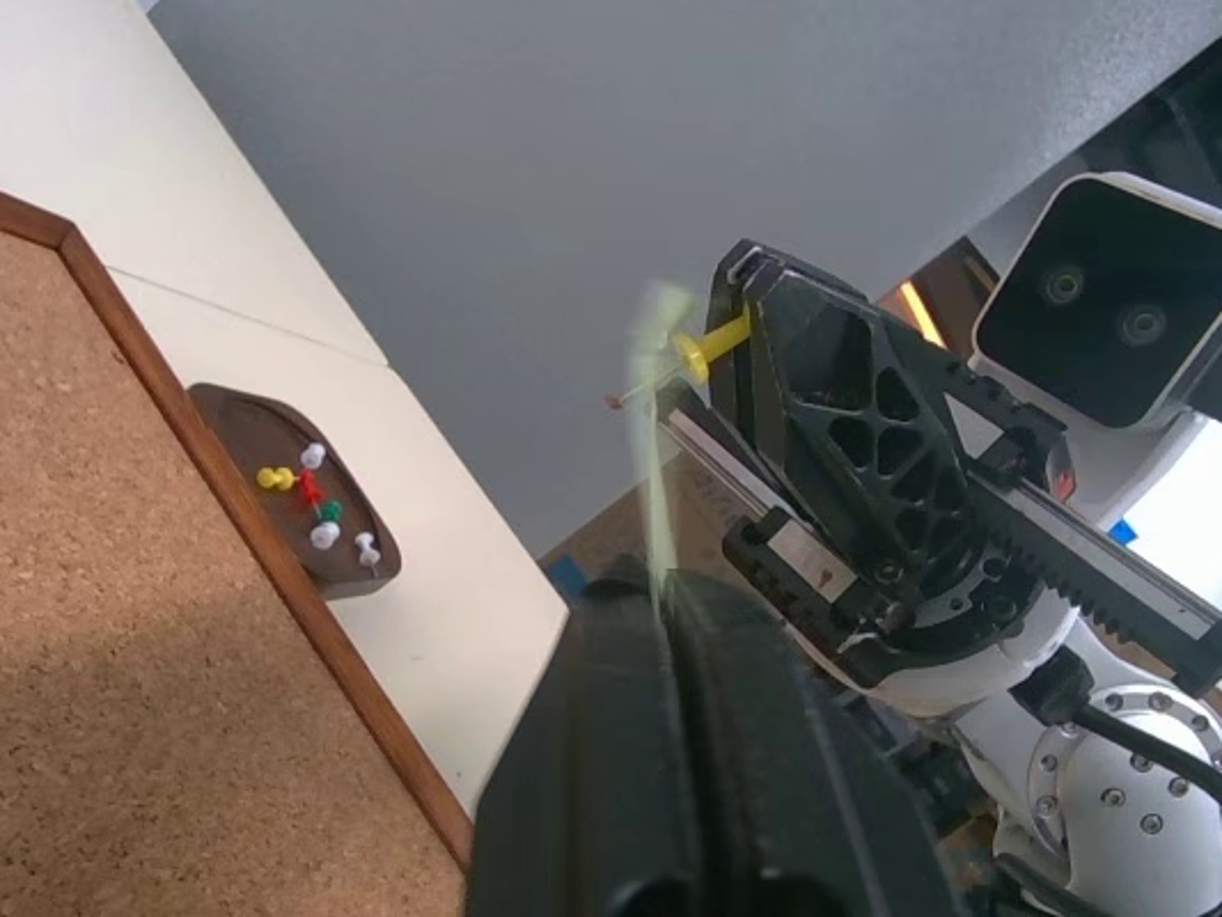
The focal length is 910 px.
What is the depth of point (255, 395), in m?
0.391
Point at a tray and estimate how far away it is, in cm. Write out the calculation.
Position in the image: (221, 402)
Edge pixels: (239, 389), (373, 590)
Size in the image = sqrt((373 - 239)^2 + (590 - 389)^2) = 242 px
Real size ≈ 9.3 cm
Depth = focal length * real size / size in the image = 910 * 9.3 / 242 = 35.0 cm
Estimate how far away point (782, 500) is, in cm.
17.5
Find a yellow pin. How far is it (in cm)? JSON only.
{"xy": [711, 345], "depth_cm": 12.6}
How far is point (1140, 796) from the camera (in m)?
0.231
